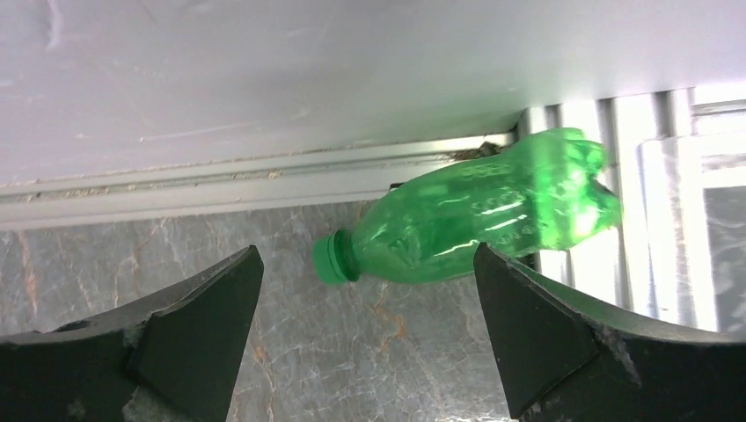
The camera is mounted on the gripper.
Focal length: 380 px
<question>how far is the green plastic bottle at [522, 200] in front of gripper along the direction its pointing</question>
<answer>Something like 3.3 centimetres.</answer>
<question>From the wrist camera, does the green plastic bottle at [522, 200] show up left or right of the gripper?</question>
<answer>Right, I think.</answer>
